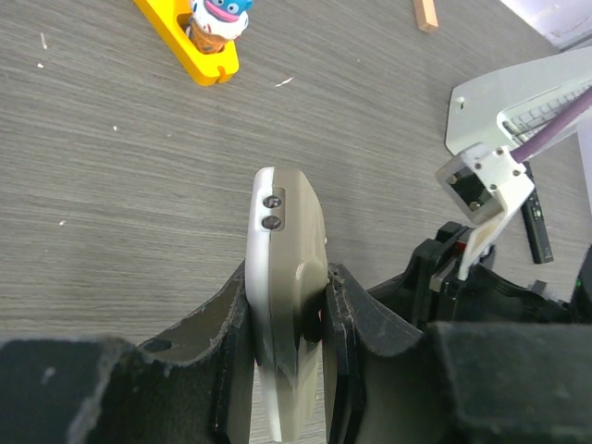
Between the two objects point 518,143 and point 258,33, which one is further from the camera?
point 518,143

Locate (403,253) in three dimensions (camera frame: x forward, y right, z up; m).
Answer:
(0.409, 0.111, -0.033)

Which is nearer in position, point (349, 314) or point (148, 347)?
point (148, 347)

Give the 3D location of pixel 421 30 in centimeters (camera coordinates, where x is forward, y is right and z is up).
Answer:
(51.6, 16.4, 25.0)

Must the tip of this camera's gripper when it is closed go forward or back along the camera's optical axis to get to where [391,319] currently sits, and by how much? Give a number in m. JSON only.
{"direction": "back", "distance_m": 0.058}

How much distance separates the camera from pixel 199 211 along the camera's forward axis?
29.4 centimetres

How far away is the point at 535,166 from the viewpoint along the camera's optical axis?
2.061 feet

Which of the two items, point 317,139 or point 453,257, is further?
point 317,139

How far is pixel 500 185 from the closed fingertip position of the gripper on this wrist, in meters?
0.138

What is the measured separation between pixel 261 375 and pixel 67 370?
0.335ft

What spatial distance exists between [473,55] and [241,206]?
0.470m

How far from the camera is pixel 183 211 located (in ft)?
0.942

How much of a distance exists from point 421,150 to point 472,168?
0.838ft

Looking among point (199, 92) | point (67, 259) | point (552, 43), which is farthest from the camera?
point (552, 43)

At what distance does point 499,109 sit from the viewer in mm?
450

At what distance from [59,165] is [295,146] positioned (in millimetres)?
185

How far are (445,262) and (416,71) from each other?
0.324 m

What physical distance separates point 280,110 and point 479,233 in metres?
0.203

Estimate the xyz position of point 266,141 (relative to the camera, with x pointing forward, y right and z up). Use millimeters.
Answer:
(341, -25, 69)

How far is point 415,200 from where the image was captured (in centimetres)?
43.9

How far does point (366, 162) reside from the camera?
406 millimetres

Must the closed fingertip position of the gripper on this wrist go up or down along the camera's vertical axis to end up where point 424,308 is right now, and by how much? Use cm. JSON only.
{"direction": "down", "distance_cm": 3.7}

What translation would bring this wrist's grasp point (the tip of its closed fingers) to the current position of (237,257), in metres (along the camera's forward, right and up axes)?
(0.154, -0.044, -0.008)

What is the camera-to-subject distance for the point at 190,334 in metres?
0.082

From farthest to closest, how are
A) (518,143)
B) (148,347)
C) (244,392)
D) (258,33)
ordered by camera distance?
(518,143) → (258,33) → (244,392) → (148,347)

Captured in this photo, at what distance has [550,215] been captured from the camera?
0.626 m

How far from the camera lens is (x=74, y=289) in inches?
9.42
